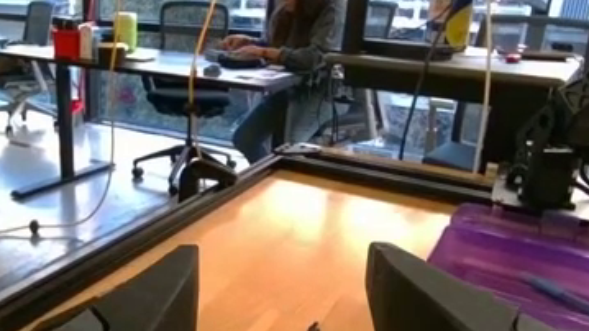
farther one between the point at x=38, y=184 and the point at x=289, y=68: The point at x=38, y=184
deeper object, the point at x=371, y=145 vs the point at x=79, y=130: The point at x=79, y=130
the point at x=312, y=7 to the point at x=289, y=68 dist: 0.33 meters
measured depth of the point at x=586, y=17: 2.61 meters
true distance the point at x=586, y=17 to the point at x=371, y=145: 1.15 meters
